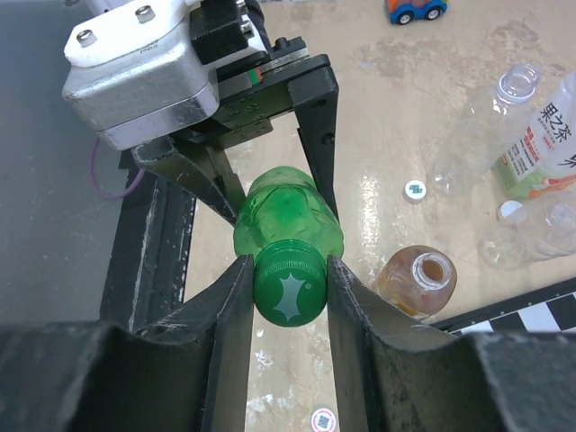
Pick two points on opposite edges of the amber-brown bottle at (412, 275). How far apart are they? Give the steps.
Physical size ~ 5.9 cm
Endpoints: (389, 261), (448, 298)
Size in pixels = sqrt((448 - 389)**2 + (298 - 261)**2) = 70 px
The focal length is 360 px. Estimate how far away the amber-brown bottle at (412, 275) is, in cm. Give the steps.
Depth = focal length * physical size / size in pixels = 360 * 5.9 / 70 = 30.3 cm
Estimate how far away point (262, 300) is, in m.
0.14
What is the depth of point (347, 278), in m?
0.12
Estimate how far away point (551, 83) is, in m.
0.54
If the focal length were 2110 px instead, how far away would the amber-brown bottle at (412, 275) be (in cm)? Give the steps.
Depth = focal length * physical size / size in pixels = 2110 * 5.9 / 70 = 177.8 cm
